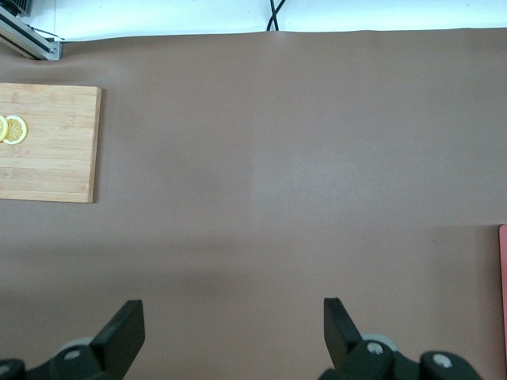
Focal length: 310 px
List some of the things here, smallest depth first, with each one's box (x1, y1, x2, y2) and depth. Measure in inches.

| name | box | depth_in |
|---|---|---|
| wooden cutting board | [0, 84, 101, 203] | 23.9 |
| lemon slice | [0, 116, 9, 141] | 24.0 |
| lemon slice | [3, 116, 28, 145] | 24.0 |

